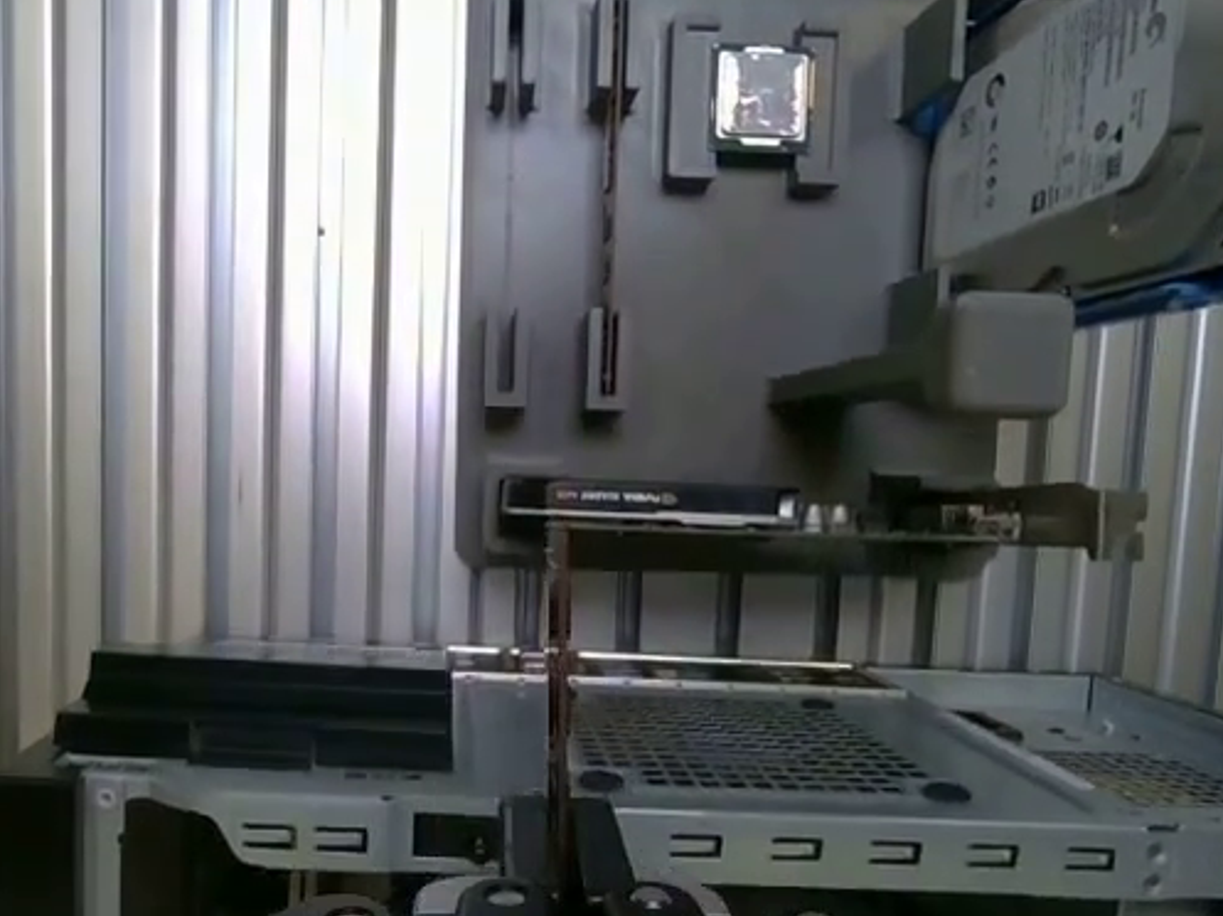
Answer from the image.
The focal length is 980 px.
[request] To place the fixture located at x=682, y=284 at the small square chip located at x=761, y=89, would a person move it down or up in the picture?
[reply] up
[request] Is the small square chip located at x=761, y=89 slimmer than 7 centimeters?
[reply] yes
